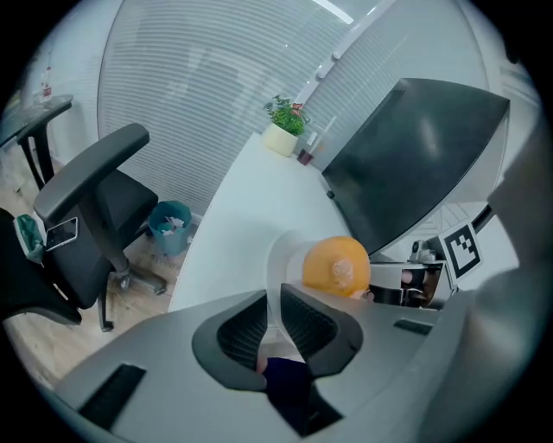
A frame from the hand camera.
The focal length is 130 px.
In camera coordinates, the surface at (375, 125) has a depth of 26.8 cm.
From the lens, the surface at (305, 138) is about 45.6 cm away.
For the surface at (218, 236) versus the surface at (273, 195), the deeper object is the surface at (273, 195).
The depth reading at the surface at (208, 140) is 49.4 cm.
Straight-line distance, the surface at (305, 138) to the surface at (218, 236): 50.9 cm.
